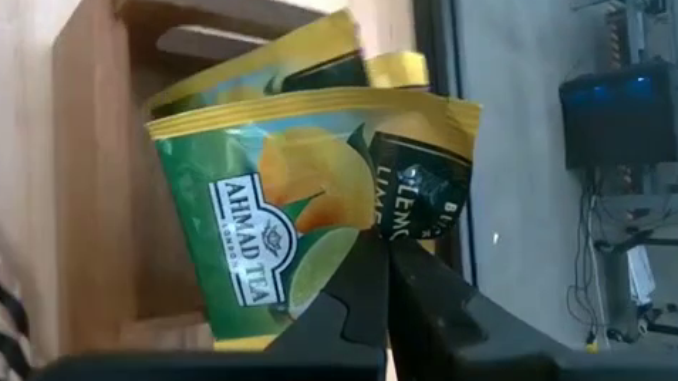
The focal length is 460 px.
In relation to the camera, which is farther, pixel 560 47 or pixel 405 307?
pixel 560 47

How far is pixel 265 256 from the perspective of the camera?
0.364ft

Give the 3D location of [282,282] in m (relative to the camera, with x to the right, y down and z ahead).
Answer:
(-0.014, 0.022, 0.112)

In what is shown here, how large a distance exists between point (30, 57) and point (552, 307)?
2376mm

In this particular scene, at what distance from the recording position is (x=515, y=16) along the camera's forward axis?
2050 mm

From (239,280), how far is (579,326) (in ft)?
8.667

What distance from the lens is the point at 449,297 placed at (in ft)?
0.237

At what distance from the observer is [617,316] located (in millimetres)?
2534

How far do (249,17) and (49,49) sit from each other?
69mm

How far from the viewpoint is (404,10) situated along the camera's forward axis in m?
0.261

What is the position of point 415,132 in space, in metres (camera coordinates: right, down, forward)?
(0.016, -0.012, 0.095)

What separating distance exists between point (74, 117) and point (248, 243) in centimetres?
5.9

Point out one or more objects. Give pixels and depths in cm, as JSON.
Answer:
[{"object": "yellow-green sachet", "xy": [290, 226], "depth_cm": 10.8}, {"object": "wooden box", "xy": [111, 164], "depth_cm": 10.9}]

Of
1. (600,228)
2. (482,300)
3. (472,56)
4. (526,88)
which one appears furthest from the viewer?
(600,228)

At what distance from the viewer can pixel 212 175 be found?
108 millimetres

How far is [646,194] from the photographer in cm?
243.2

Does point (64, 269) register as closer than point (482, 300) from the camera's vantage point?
No

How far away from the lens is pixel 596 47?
2.650m
